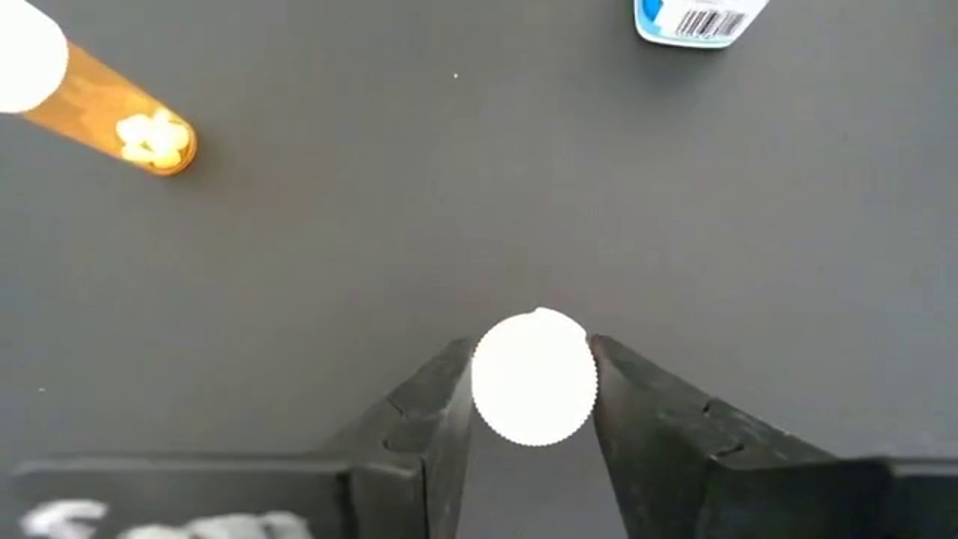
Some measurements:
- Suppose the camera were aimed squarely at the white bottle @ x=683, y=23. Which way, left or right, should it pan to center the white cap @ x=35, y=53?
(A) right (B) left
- B
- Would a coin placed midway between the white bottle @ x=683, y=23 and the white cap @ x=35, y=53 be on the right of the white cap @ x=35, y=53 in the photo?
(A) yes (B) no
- A
